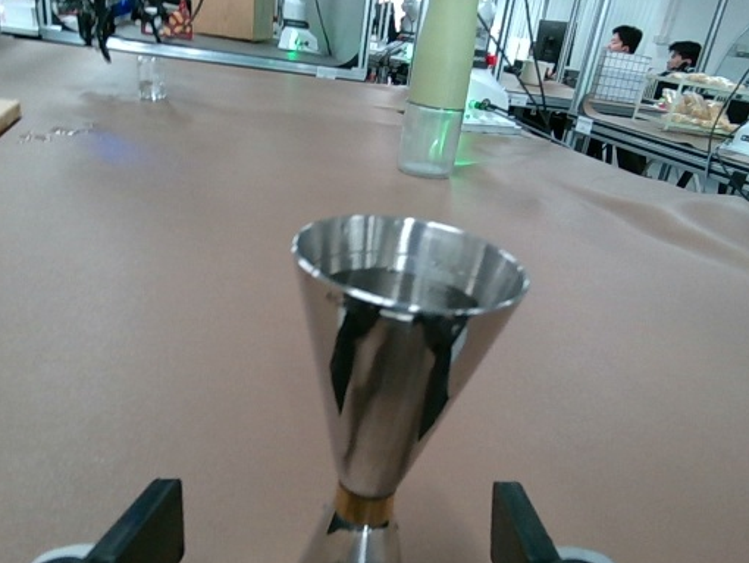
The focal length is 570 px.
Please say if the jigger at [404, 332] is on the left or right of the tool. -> right
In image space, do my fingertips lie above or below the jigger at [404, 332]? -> below
